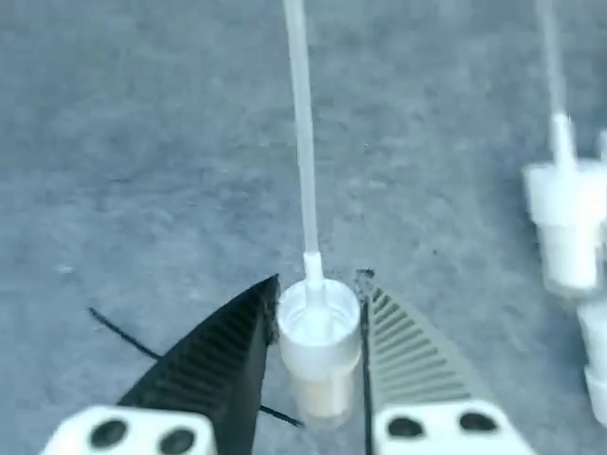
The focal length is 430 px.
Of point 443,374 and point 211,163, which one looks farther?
point 211,163

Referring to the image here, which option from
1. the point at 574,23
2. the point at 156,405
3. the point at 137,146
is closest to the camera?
the point at 156,405

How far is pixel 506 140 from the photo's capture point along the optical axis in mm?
146

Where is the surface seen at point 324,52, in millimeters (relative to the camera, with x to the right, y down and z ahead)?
(7, -59, 146)

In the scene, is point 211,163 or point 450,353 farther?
point 211,163

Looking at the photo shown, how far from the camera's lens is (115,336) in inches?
7.26

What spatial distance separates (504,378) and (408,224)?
2.83 inches

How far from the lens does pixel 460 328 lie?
16.4 cm

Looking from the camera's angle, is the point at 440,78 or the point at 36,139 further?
the point at 36,139

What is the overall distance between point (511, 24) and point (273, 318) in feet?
0.389

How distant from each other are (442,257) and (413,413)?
0.090m

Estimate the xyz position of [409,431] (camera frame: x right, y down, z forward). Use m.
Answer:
(0.019, 0.037, 0.077)

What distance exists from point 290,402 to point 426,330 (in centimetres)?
9.8

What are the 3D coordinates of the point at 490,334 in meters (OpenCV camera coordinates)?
(0.071, 0.041, 0.163)

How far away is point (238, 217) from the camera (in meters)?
0.165

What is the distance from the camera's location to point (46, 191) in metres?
0.172

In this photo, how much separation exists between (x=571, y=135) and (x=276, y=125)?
10.0 centimetres

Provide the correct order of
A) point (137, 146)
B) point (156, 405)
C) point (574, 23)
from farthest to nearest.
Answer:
point (137, 146) > point (574, 23) > point (156, 405)

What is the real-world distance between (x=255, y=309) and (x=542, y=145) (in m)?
0.110

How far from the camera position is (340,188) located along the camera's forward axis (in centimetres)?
15.7

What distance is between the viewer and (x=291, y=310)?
0.122 metres

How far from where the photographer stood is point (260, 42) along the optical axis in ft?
0.486

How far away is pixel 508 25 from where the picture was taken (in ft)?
0.450
